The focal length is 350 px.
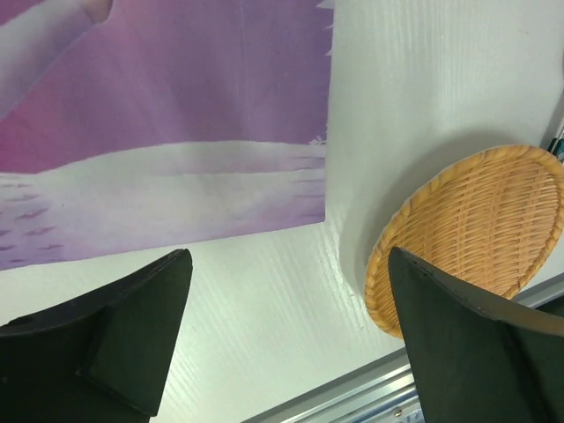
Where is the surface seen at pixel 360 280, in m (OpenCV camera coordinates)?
(0.059, 0.054, 0.272)

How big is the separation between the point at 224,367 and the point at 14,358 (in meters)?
0.243

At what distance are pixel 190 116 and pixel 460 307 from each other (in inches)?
5.73

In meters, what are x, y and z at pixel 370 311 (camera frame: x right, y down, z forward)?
(0.064, 0.076, 0.261)

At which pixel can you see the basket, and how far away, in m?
(476, 239), 0.272 m

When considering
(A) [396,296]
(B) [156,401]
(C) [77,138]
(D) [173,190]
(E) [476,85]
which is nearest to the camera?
(B) [156,401]

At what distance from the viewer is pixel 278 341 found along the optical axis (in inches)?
11.00

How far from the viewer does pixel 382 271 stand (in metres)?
0.245

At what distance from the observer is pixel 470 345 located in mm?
81

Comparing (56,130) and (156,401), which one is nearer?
(156,401)

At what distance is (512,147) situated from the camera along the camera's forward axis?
8.47 inches

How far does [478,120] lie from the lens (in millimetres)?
227

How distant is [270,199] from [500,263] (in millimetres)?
214

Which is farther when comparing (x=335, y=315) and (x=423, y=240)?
(x=335, y=315)

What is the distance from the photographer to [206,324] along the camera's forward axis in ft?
0.810

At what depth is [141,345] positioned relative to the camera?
10.1cm

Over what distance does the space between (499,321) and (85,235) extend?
0.195m

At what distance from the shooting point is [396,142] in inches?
8.49
